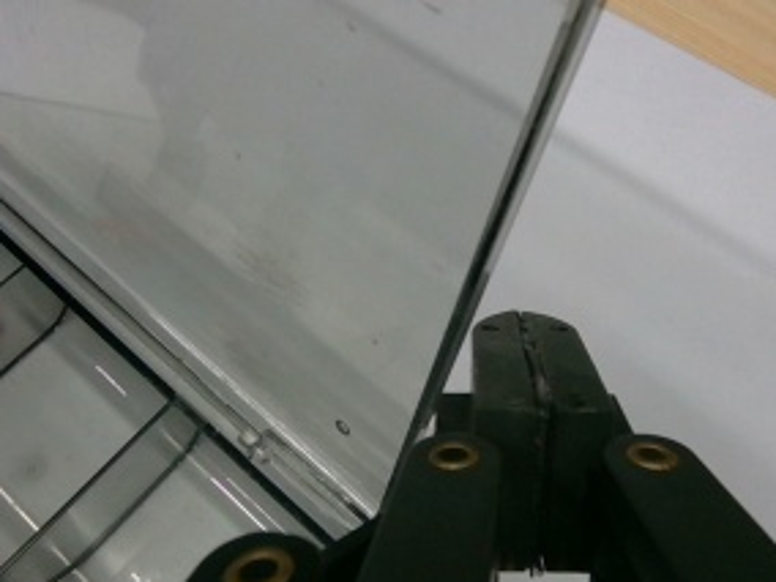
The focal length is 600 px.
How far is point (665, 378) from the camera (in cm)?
17.0
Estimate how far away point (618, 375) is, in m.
0.17
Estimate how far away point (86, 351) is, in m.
0.17
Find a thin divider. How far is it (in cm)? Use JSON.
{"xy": [97, 509], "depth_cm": 15.5}
